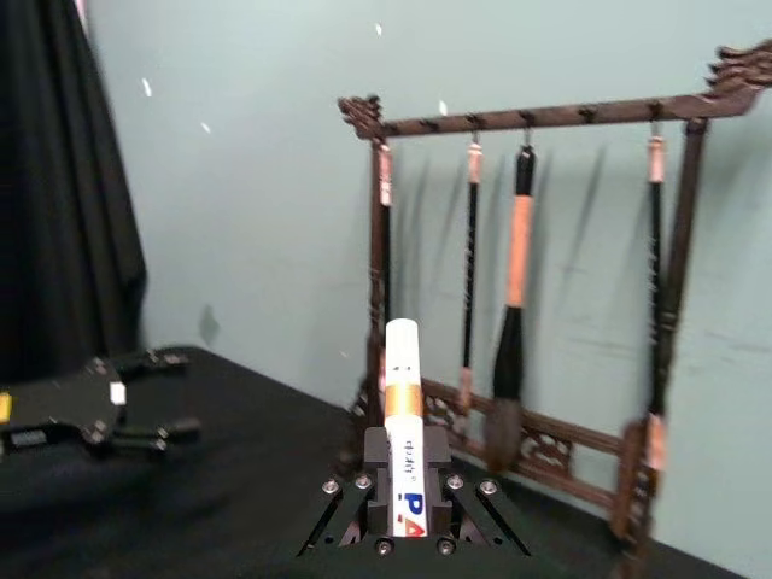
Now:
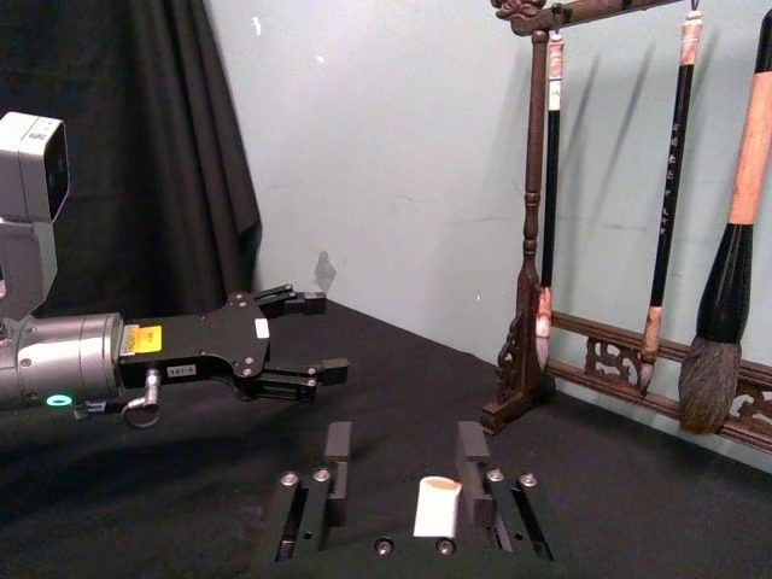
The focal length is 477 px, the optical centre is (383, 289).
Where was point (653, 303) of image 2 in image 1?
[463, 365]
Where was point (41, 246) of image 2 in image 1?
out of view
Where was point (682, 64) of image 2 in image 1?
[469, 181]
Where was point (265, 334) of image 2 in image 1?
[121, 399]
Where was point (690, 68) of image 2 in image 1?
[475, 185]
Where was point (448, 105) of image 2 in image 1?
[316, 182]
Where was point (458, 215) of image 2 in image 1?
[326, 279]
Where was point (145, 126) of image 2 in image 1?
[20, 172]
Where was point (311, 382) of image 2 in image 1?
[161, 445]
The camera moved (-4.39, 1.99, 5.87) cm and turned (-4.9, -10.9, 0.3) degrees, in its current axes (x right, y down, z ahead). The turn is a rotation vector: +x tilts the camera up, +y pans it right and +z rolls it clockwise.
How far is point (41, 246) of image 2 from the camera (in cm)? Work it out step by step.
Same point in image 1: out of view, so can't triangulate
Depth ≈ 24.7 cm
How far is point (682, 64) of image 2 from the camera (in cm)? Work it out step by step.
Same point in image 1: (469, 181)
Lens distortion: small
With the camera's turn undone = (469, 181) rotated by (4.9, 10.9, -0.3) degrees = (570, 129)
Disparity in x = 570 − 682 = -112 px
Pixels from centre = 570 − 383 = 187 px
Depth = (focal length × move right − pixels from centre × move ahead) ÷ disparity = (477 × (-4.39) − 187 × 5.87) ÷ (-112) = (-2094.03 − 1097.69) ÷ (-112) = -3191.72 ÷ (-112) = 28.5 cm
